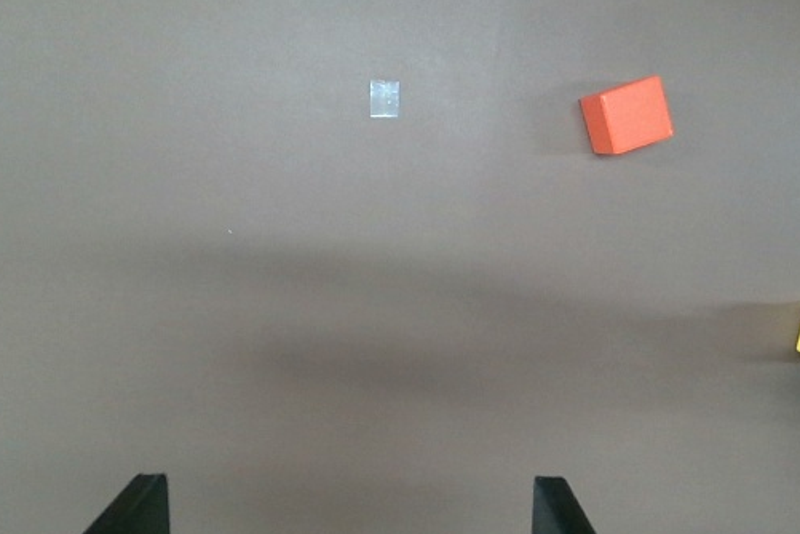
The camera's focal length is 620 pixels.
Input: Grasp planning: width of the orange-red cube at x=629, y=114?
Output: 61 millimeters
